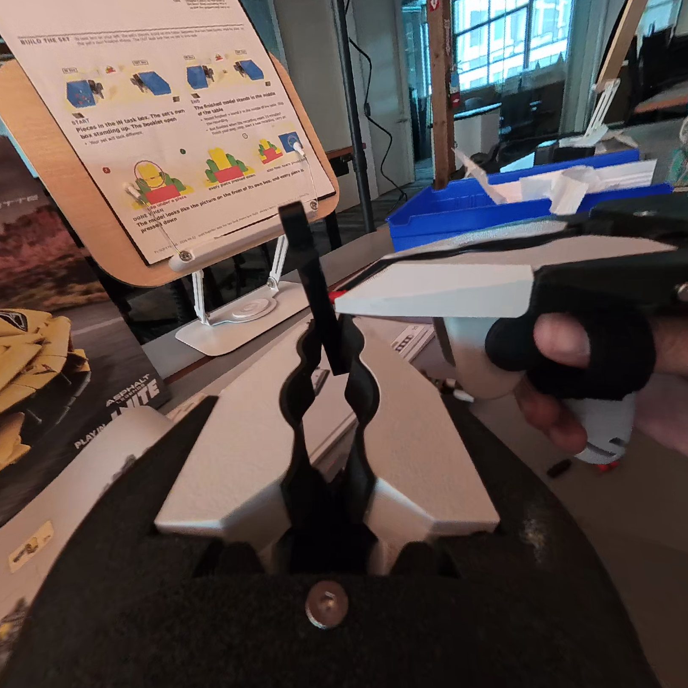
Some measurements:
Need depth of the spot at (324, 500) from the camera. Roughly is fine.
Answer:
About 0.22 meters.
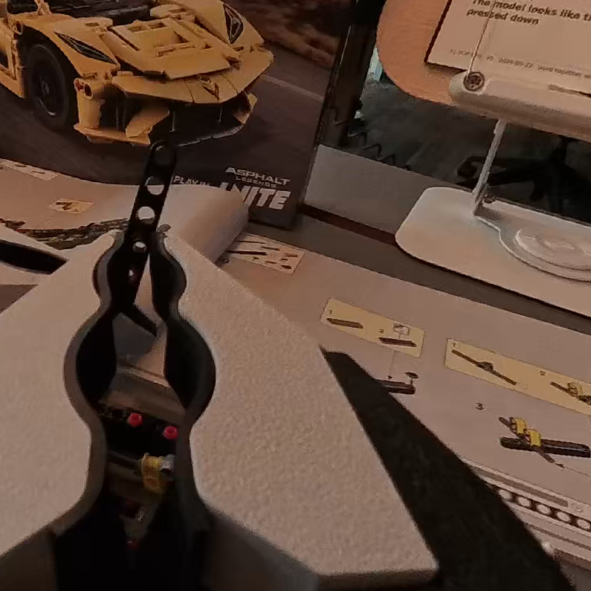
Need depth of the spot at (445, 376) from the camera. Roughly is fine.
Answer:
About 0.38 meters.
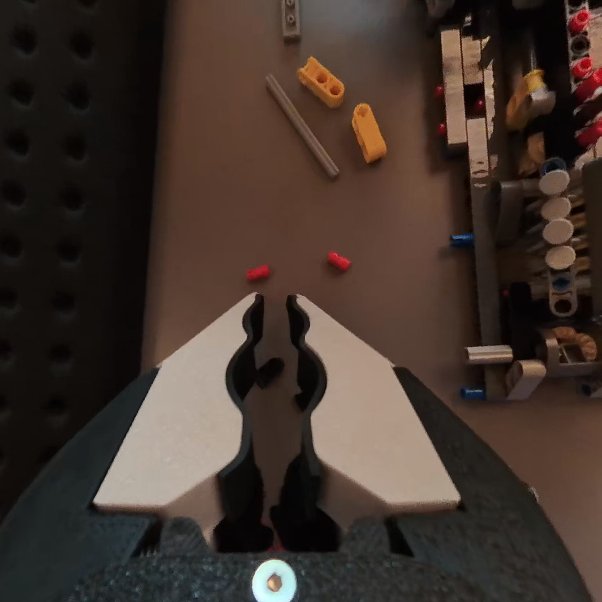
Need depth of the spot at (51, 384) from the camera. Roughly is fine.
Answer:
About 0.14 meters.
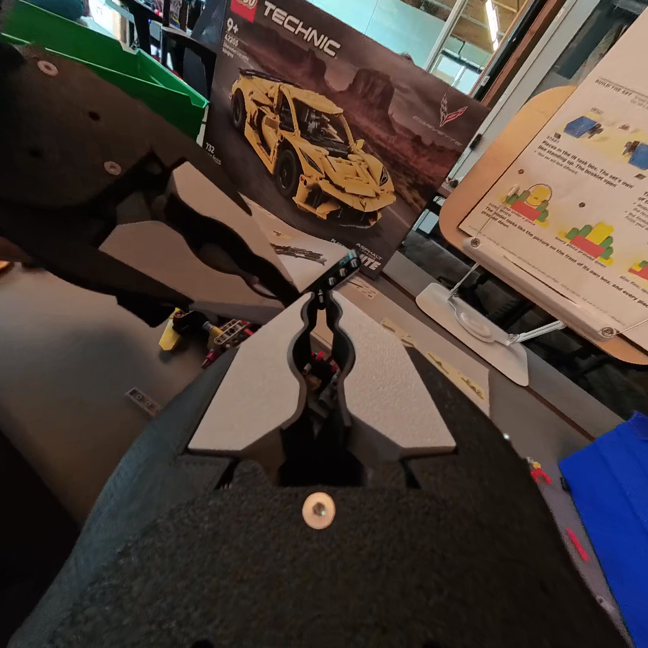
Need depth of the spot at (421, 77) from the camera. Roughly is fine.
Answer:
About 0.33 meters.
